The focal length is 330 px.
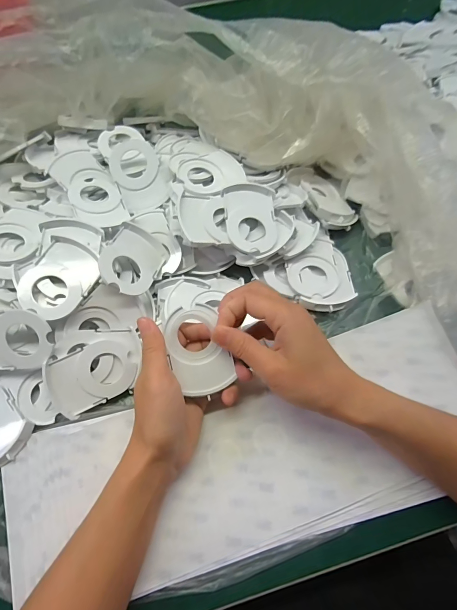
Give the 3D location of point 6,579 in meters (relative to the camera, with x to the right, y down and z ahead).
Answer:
(-0.177, 0.218, 0.238)

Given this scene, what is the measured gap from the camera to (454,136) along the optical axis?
379 millimetres

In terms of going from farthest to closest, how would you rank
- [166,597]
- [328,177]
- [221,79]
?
[328,177], [221,79], [166,597]

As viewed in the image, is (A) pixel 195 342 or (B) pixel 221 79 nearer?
(A) pixel 195 342

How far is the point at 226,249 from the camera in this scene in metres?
0.363

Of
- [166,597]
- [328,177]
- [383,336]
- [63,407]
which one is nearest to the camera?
[166,597]

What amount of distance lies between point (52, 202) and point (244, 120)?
0.763ft

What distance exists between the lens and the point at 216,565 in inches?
9.67

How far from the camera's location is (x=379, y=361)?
1.072ft

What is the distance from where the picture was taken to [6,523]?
0.256 meters

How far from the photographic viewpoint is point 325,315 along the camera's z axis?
355 mm

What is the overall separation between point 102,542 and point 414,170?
412mm

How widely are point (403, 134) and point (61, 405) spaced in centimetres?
41.4

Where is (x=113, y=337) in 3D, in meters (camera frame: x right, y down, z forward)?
(-0.112, 0.032, 0.309)

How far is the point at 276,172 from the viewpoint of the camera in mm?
415

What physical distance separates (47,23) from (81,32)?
0.050 meters

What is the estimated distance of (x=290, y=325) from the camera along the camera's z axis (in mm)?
249

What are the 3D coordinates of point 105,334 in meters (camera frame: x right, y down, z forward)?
(-0.119, 0.029, 0.308)

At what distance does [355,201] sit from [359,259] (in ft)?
0.242

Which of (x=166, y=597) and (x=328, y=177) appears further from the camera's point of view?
(x=328, y=177)

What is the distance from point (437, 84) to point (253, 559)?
1.833 feet

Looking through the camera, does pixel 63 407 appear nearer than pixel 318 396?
No

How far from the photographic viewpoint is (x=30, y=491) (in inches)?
10.46
